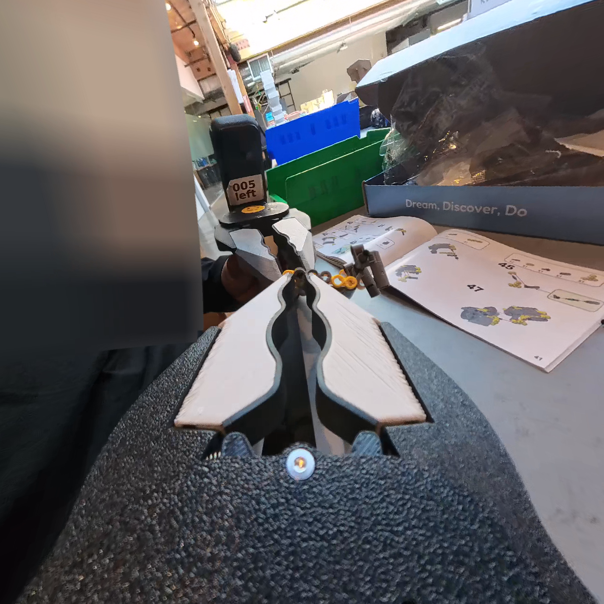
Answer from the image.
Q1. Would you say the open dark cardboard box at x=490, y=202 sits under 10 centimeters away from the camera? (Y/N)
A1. N

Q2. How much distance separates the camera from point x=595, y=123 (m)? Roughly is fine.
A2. 0.28 meters

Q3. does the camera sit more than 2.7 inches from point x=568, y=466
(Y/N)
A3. Y

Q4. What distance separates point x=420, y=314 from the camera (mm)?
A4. 240 millimeters

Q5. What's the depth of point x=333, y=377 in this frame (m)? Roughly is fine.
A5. 0.08 meters

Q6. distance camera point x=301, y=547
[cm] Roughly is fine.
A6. 4 centimeters

